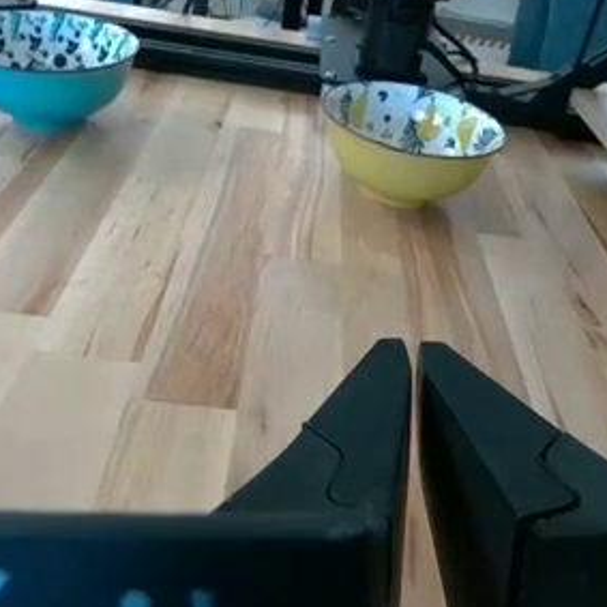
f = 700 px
the patterned bowl at [425, 125] width (real)	11 cm
the teal bowl at [52, 80] to the patterned bowl at [425, 125] straight line	24 cm
